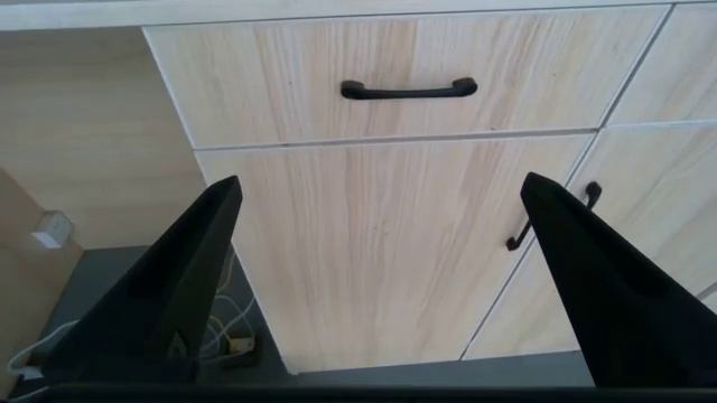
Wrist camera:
Q1. Has the black handle at x=409, y=93 got more than 30 cm of space between it and the camera? Format: JSON
A1. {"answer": true}

Q2. Depth to pixel x=303, y=177, please. I need it in cm. Format: JSON
A2. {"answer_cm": 46.2}

Q3. how far is it pixel x=199, y=258 to the black handle at x=409, y=93
I need it in cm. Format: JSON
A3. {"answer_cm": 31.8}

Q4. Say which is more distant from the camera: pixel x=508, y=68 or pixel x=295, y=249. Format: JSON
A4. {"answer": "pixel x=295, y=249"}

Q5. Please estimate how far pixel x=523, y=31 lies from pixel x=508, y=68. I need it in cm. Format: JSON
A5. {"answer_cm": 3.8}

Q6. Tell me: pixel x=523, y=31 or pixel x=199, y=258, which is nearer the camera? Format: JSON
A6. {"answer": "pixel x=199, y=258"}

